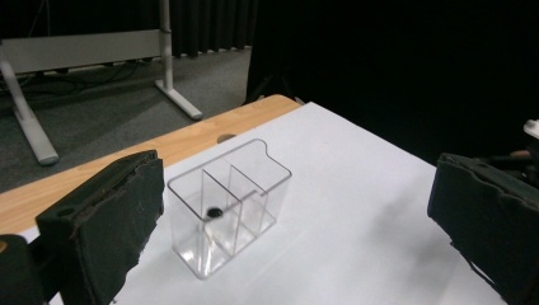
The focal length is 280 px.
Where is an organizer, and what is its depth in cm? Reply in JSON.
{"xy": [226, 193], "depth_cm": 30.0}
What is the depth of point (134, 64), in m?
2.103
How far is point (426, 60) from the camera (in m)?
0.874
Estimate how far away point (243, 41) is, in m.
2.693
